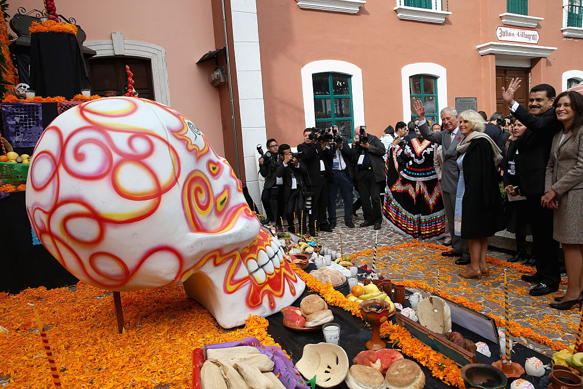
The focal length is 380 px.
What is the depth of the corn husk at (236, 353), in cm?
211.3
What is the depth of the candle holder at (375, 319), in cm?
231.1
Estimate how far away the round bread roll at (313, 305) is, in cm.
276.2
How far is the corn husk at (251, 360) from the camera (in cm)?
201.4
